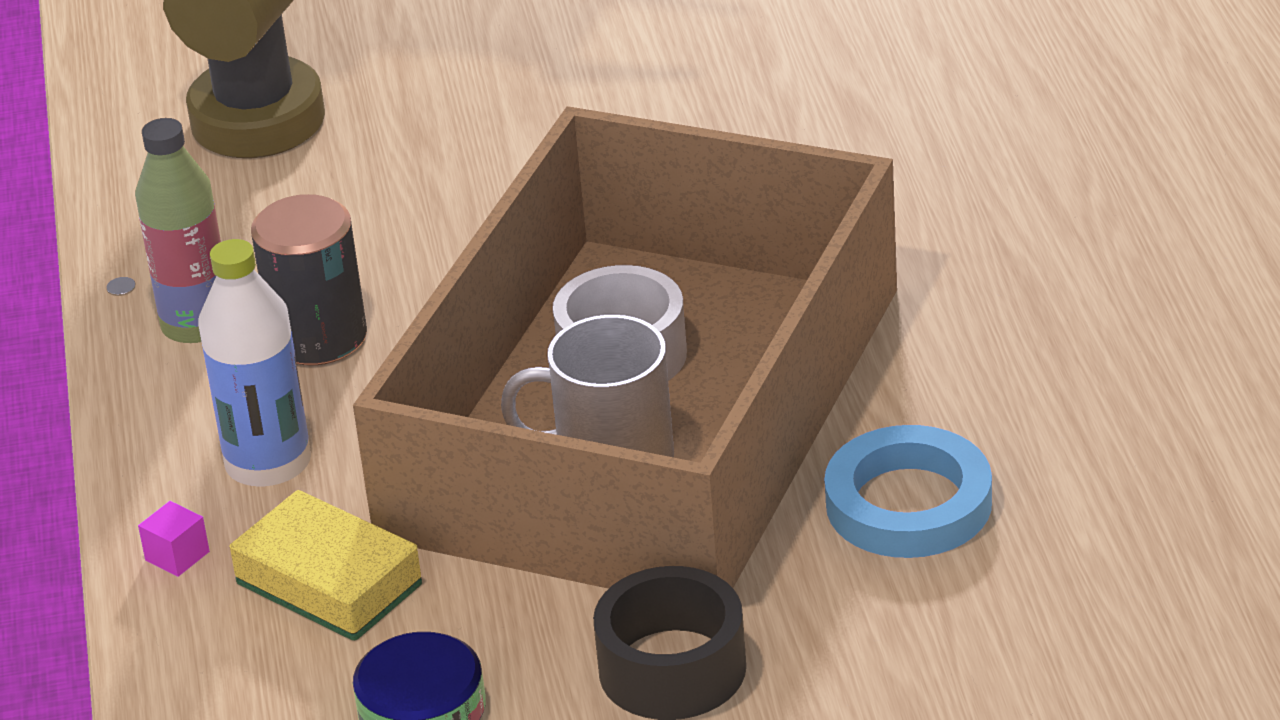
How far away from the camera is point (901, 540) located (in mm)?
2407

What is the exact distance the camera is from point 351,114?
9.529ft

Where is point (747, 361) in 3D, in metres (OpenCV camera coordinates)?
(0.079, 0.001, 2.598)

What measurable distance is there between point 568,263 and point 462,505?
342 mm

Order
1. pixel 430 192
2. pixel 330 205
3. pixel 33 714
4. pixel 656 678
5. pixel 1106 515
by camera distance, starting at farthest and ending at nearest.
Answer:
pixel 33 714, pixel 430 192, pixel 330 205, pixel 1106 515, pixel 656 678

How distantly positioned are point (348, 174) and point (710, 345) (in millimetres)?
386

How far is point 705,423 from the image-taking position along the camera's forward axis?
2544 millimetres

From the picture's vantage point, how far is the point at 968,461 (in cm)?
245.6

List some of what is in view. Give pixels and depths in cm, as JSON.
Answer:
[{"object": "coin", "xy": [121, 286], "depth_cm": 273.1}, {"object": "can", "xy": [420, 679], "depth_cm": 230.2}]

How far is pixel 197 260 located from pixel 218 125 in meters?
0.249

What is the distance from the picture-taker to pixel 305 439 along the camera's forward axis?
253.3 centimetres

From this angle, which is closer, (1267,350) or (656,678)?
(656,678)

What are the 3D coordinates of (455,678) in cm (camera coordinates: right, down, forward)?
(-12.0, 20.8, 230.0)

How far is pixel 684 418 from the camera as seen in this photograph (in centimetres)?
255.0

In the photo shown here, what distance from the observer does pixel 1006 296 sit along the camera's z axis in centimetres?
264.4

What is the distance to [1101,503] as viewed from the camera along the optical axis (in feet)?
8.029

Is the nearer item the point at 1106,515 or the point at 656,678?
the point at 656,678

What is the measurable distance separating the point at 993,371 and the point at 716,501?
1.070 ft
